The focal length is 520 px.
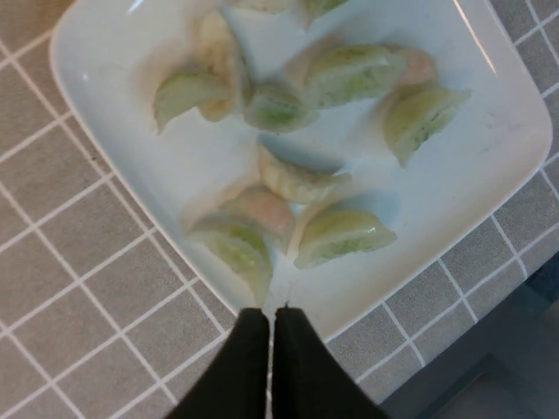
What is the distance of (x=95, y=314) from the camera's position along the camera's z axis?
11.78 inches

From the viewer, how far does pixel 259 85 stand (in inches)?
11.67

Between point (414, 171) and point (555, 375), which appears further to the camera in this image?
point (555, 375)

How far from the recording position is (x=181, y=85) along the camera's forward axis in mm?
270

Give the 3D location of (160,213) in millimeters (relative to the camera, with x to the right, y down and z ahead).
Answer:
(-66, 2, 288)

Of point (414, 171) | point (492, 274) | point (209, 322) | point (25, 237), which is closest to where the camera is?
point (25, 237)

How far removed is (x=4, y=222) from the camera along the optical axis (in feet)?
0.929

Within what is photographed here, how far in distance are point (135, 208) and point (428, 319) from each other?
206 mm

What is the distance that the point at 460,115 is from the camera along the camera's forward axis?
0.341 metres

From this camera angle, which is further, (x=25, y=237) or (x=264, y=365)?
(x=25, y=237)

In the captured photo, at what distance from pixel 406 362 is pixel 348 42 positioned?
8.30 inches

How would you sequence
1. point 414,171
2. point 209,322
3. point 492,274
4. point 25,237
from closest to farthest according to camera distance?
point 25,237 → point 209,322 → point 414,171 → point 492,274

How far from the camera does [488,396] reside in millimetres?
507

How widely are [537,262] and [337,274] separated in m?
0.152

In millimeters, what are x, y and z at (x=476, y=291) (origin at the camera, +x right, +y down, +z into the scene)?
(135, 56, 366)

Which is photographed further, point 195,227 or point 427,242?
point 427,242

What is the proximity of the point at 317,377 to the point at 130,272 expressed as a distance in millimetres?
237

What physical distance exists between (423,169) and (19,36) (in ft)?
0.808

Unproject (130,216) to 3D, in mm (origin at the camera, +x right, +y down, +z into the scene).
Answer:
(-86, 4, 300)

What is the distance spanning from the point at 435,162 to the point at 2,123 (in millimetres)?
255

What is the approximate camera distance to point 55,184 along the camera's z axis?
28.8 centimetres

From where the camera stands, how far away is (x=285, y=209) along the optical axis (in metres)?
0.305

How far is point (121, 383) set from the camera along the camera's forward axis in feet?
1.003
